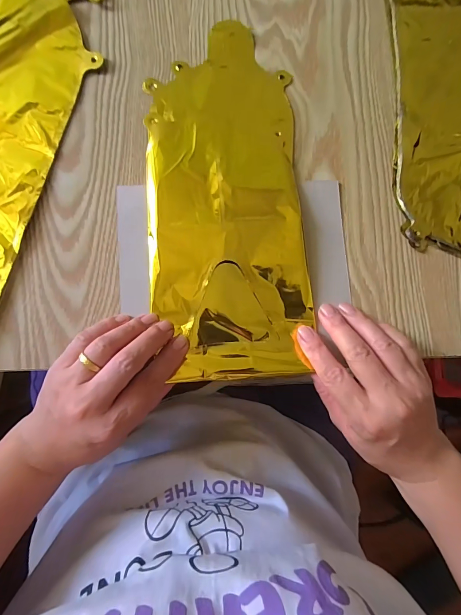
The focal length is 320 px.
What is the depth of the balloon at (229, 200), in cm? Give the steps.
Opposite edges: (220, 21), (255, 380)
Real size ~ 30.5 cm
Size in pixels = sqrt((255 - 220)**2 + (380 - 21)**2) = 361 px
Distance from the camera = focal length * real size / size in pixels = 320 * 30.5 / 361 = 27.0 cm
